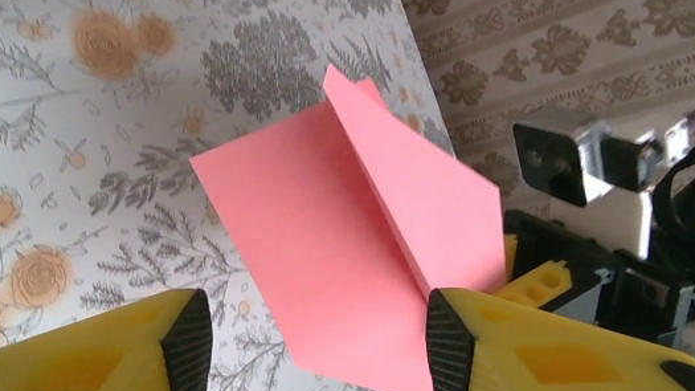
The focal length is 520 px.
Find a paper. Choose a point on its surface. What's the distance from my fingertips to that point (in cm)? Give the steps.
Where the fingertips would meet: pixel (318, 311), depth ≈ 9.4 cm
Paper: pixel (350, 215), depth ≈ 21.0 cm
Forward = object depth - fingertip depth = 21.0 - 9.4 = 11.6 cm
Right of the fingertips ≈ 1.5 cm
Down from the fingertips ≈ 0.3 cm
Total distance = √(forward² + right² + down²) = √(11.6² + 1.5² + 0.3²) = 11.7 cm
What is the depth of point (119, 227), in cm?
29.7
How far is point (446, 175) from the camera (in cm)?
20.7
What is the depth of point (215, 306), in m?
0.33
